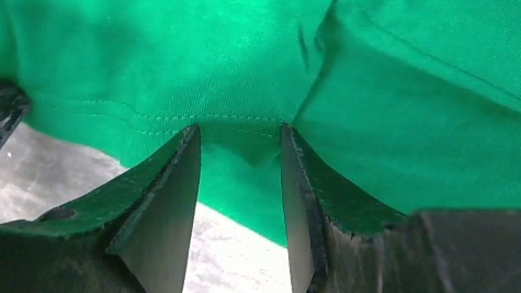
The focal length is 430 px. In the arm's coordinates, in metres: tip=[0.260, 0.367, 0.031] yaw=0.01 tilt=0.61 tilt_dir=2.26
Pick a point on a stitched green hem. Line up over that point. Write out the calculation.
Stitched green hem: pixel (114, 119)
Where the gripper would land: (247, 128)
Error right in the image ≈ -0.062 m
Error up in the image ≈ -0.009 m (measured in the arm's xy plane; from this camera angle, the point appears above the landing spot)
Image right, in the arm's axes = (cos(yaw), sin(yaw)) = (cos(0.01), sin(0.01)) = (1.000, 0.010)
Image up, in the arm's axes = (-sin(yaw), cos(yaw)) = (-0.010, 1.000)
Move = error right · image right + error up · image up = -0.062 · (1.000, 0.010) + (-0.009) · (-0.010, 1.000) = (-0.062, -0.010) m
Target = tip + move = (0.260, 0.367) + (-0.062, -0.010) = (0.198, 0.357) m
Distance to move = √((-0.062)² + (-0.010)²) = 0.063 m
Lined up to begin with (within 0.02 m)? 0.063 ≥ 0.02, so no
